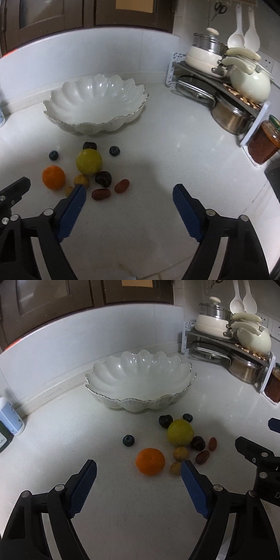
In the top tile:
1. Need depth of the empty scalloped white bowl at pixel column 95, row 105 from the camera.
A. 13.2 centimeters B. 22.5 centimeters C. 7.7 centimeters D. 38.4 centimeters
D. 38.4 centimeters
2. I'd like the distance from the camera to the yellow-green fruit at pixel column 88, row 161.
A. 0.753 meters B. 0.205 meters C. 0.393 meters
B. 0.205 meters
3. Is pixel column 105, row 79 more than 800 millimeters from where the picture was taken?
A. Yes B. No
B. No
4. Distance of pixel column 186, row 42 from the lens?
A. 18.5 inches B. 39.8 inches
A. 18.5 inches
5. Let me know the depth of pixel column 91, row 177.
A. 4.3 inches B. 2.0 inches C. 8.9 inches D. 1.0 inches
C. 8.9 inches
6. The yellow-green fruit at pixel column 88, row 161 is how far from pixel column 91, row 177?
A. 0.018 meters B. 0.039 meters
B. 0.039 meters
